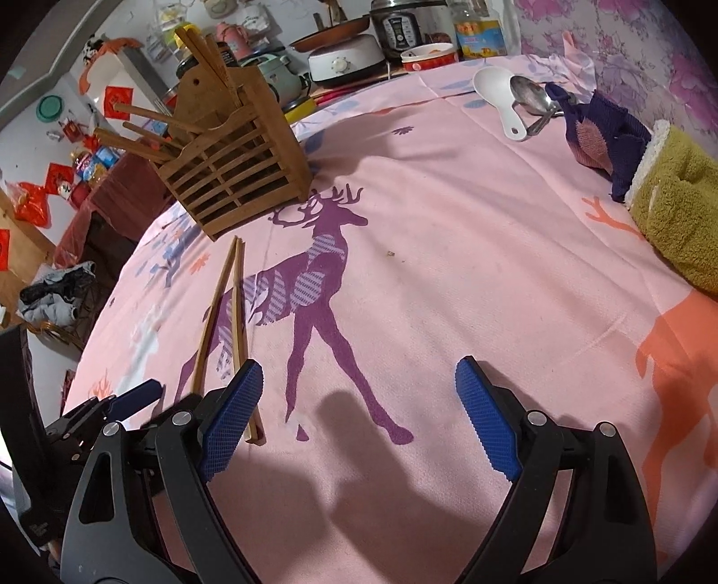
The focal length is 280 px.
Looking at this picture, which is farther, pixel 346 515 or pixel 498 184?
pixel 498 184

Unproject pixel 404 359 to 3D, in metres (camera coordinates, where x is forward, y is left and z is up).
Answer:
(0.126, -0.021, -0.034)

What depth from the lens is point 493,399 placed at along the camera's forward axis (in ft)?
0.26

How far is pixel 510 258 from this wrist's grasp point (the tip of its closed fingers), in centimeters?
9.5

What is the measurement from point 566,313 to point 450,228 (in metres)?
0.09

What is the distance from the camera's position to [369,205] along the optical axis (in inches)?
8.30

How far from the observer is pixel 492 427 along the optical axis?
0.07 metres

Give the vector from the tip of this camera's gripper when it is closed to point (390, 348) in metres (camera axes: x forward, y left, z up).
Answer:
(0.003, -0.014, 0.007)

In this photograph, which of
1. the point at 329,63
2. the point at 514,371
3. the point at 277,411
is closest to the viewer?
the point at 514,371

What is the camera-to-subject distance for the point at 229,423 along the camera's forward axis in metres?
0.08

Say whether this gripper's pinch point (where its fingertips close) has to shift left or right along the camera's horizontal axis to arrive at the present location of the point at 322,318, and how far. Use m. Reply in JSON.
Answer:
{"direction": "left", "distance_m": 0.023}

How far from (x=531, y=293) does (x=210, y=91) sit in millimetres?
349

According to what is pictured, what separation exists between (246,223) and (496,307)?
0.27 meters

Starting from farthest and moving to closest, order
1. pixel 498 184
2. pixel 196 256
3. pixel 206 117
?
pixel 196 256 > pixel 206 117 > pixel 498 184

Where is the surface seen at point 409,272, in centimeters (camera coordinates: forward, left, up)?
(15.5, -2.8, 0.9)

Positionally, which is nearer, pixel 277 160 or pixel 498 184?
pixel 498 184

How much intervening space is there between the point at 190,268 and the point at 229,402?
261 mm

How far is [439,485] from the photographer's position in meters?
0.09

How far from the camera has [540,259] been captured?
12.2 centimetres

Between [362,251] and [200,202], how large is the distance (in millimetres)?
215

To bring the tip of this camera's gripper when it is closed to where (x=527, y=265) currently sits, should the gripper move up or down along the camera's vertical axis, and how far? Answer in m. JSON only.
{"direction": "up", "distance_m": 0.048}

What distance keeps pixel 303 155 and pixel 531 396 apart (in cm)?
30.8

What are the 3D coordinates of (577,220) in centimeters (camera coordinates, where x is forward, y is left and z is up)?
(13.0, -13.7, 4.2)

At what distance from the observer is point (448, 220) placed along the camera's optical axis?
16.5cm

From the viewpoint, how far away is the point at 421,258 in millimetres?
158

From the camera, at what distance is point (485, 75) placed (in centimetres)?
26.9

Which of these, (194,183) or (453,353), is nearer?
(453,353)
